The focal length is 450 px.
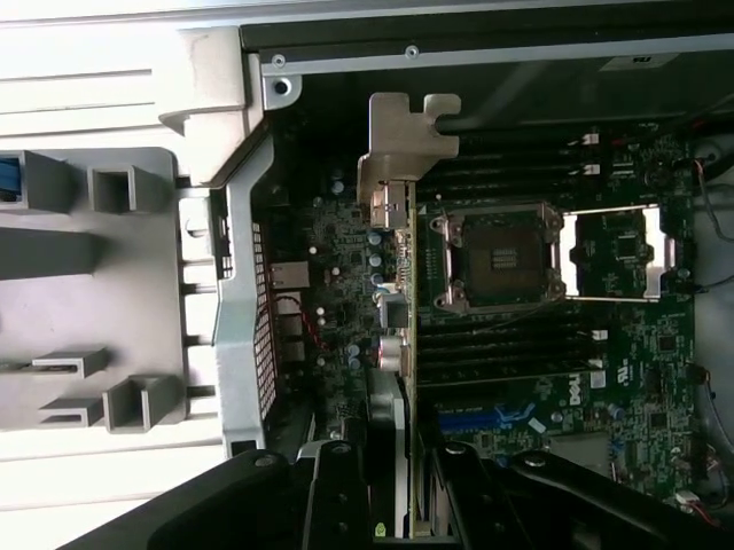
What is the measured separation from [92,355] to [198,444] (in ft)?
0.338

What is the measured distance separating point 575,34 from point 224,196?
150mm

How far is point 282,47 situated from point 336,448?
14.2 centimetres

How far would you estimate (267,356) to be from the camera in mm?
277

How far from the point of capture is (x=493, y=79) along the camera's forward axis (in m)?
0.208

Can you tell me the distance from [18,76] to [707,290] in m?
0.511

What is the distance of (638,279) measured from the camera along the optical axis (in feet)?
1.080

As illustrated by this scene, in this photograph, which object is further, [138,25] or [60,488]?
[60,488]

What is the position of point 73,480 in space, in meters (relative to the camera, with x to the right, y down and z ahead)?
(-0.229, 0.157, 0.351)

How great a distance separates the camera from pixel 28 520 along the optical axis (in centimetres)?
35.2

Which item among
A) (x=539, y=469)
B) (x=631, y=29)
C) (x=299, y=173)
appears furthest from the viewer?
(x=299, y=173)

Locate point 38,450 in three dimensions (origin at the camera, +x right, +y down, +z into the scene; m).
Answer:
(-0.256, 0.133, 0.349)

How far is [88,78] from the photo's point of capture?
0.327m

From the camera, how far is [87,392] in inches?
13.34

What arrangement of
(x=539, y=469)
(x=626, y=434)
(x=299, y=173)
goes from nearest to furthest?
1. (x=539, y=469)
2. (x=299, y=173)
3. (x=626, y=434)

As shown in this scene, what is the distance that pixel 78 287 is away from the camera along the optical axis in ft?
1.094

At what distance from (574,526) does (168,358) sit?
314mm

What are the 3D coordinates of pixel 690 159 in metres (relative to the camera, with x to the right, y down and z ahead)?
(0.235, -0.087, 0.322)

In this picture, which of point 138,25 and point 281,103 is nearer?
point 281,103

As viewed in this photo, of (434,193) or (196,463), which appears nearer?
(434,193)

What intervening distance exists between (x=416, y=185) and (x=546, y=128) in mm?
99

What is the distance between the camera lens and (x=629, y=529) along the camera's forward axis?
7.9cm

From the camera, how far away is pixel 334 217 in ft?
1.050
